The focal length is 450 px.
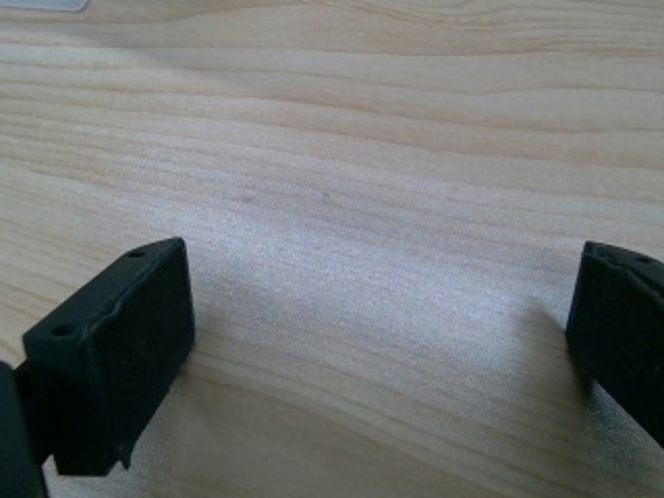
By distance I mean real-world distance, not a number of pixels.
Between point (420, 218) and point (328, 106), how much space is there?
0.044 meters

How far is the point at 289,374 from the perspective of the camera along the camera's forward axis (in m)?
0.096

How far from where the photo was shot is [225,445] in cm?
9.0

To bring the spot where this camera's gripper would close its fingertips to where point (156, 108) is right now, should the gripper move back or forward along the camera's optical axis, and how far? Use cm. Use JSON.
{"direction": "forward", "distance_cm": 1.8}

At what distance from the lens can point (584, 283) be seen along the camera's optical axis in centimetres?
8.3

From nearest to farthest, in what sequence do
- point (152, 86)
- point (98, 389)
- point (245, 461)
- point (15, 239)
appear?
point (98, 389)
point (245, 461)
point (15, 239)
point (152, 86)

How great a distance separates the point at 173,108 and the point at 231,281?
58 mm

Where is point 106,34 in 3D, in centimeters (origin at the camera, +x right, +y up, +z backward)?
(-7.2, 6.9, -14.5)

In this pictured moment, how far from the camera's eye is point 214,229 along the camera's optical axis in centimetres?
11.2

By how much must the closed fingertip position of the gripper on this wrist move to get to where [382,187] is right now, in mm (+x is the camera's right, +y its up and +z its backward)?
(2, 22, -5)

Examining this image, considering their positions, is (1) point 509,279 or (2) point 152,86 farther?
(2) point 152,86

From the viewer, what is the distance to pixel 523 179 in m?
0.118

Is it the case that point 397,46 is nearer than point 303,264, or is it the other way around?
point 303,264

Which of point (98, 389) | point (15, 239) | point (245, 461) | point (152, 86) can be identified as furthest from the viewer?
point (152, 86)

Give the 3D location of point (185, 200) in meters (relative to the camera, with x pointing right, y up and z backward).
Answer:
(-0.037, 0.013, -0.116)

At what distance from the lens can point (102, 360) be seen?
6.1 centimetres

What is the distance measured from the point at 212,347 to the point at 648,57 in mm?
154

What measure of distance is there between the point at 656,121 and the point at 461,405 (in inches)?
3.98

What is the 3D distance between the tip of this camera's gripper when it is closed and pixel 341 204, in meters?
0.020

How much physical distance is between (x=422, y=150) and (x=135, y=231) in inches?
3.03

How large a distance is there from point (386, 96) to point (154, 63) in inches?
2.84

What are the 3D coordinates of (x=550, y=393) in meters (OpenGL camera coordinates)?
(0.046, -0.030, -0.093)

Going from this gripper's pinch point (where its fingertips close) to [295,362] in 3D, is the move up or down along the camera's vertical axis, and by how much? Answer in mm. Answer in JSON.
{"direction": "down", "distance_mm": 18}

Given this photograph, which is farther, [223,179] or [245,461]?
[223,179]

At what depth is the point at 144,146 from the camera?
0.408 feet

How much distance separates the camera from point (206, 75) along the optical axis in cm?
13.6

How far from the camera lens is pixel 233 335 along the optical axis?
0.329ft
